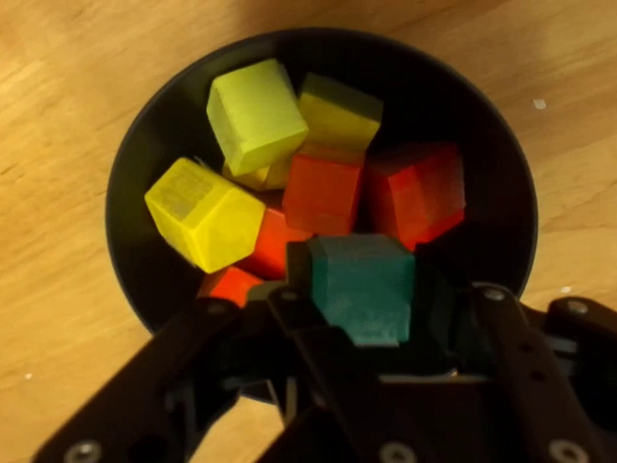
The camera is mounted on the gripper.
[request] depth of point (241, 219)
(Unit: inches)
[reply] Depth: 7.9in.
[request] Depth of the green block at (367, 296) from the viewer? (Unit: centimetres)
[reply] Estimated at 15.3cm.
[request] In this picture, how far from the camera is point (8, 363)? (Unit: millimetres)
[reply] It's roughly 316mm from the lens.
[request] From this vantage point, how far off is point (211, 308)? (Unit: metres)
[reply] Looks like 0.115m.
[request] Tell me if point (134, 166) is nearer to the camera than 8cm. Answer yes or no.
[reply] no
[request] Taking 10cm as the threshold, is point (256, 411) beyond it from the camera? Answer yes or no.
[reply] yes
